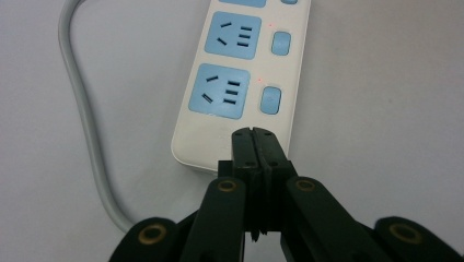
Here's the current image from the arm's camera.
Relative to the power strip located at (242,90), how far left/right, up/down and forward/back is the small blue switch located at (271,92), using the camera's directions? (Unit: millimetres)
Right: 19 millimeters, then down: 1 millimeter, then back: 0 millimeters.

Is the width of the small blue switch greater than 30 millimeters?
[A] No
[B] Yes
[A]

